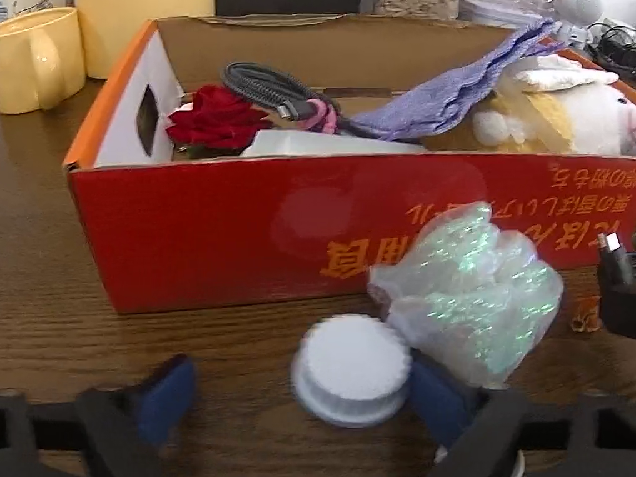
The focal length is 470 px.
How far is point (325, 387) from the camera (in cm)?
14.6
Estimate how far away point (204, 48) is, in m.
0.328
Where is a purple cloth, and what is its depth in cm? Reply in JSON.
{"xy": [439, 95], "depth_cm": 21.4}
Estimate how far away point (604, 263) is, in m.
0.158
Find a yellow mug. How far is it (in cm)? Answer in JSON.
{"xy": [32, 60], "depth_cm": 30.0}
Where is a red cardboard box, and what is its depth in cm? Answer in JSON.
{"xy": [207, 232], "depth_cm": 16.1}
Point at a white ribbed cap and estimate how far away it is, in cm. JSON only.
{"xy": [349, 382], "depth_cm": 14.6}
